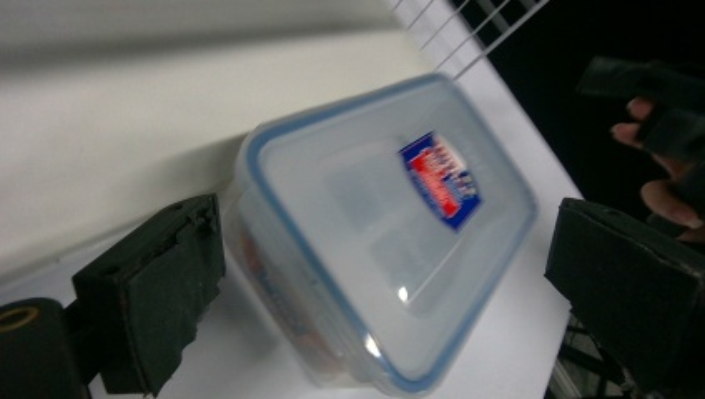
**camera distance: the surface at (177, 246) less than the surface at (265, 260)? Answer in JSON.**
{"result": true}

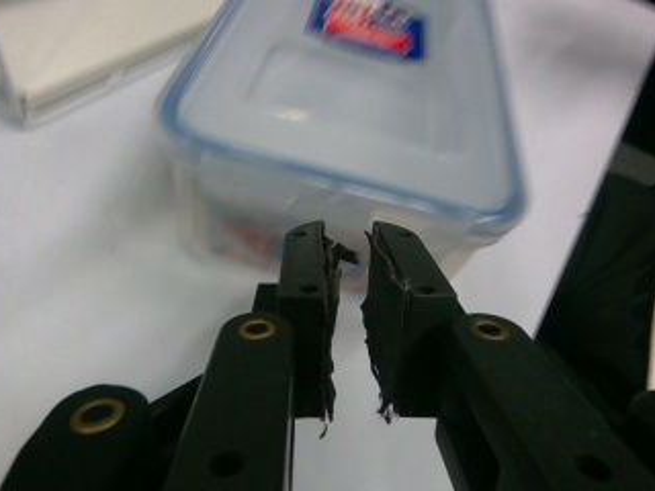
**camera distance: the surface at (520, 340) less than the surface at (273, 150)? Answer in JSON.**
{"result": true}

